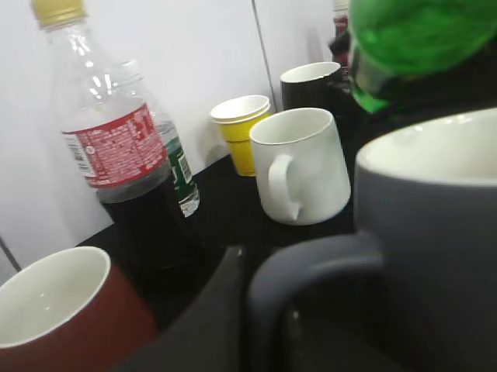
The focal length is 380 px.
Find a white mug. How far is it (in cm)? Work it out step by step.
Location: (299, 167)
Opposite edges: (255, 177), (344, 157)
Apparent size = sqrt((344 - 255)**2 + (177 - 157)**2) = 91 px
True size ~ 8.6 cm
Depth = focal length * true size / apparent size = 380 * 8.6 / 91 = 35.9 cm
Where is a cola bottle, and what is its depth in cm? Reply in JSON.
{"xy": [127, 156], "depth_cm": 26.1}
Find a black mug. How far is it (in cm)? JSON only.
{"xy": [311, 81], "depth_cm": 50.2}
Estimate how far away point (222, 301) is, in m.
0.077
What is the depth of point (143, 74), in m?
0.447
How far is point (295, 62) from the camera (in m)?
0.637
